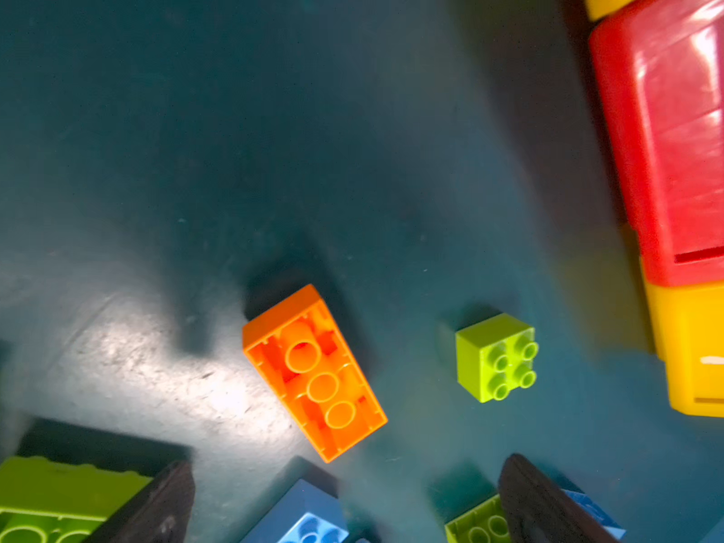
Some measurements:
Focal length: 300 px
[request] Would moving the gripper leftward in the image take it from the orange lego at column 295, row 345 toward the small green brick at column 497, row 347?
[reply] no
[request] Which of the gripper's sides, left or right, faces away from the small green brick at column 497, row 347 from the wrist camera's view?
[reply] left
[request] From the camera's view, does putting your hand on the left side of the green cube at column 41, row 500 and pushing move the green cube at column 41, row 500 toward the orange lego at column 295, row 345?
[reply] yes
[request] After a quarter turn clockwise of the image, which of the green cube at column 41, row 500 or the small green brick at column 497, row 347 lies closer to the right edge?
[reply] the small green brick
